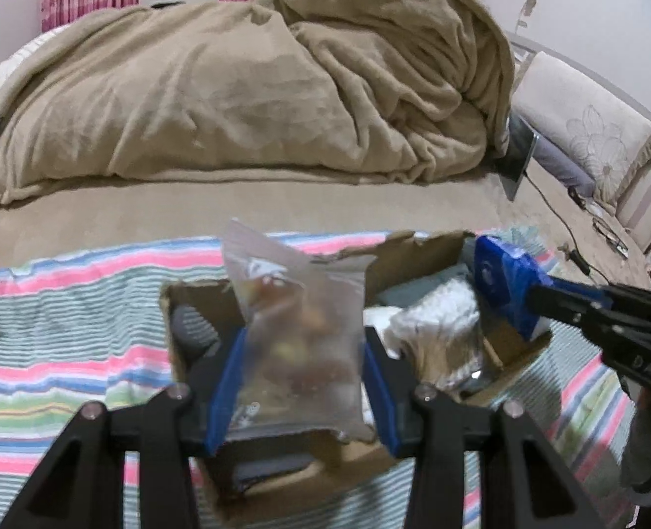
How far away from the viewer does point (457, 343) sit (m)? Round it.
0.18
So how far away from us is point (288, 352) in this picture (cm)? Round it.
10
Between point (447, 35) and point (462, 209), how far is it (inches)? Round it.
11
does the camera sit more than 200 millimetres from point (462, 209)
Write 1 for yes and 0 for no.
1
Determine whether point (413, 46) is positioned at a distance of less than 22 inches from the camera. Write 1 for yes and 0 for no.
1
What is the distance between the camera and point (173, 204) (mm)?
318
